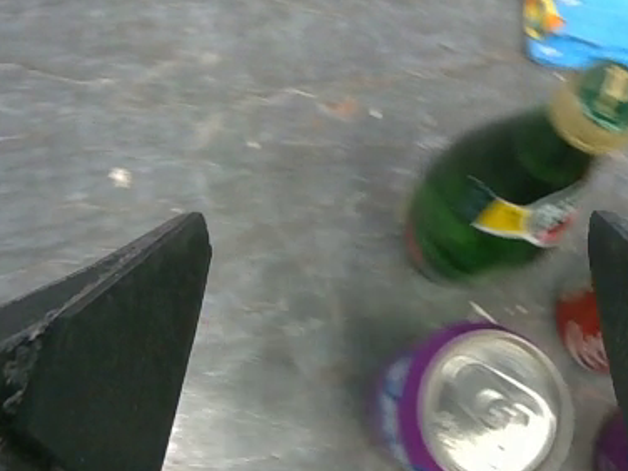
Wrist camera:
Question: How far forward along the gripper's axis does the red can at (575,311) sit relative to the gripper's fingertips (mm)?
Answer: 63

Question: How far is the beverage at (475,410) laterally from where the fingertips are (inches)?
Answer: right: 1.0

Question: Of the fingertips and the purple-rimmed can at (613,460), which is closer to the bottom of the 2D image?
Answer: the purple-rimmed can at (613,460)

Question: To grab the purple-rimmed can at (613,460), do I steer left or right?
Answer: right

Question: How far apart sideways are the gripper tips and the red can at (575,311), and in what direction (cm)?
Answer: right: 8.8

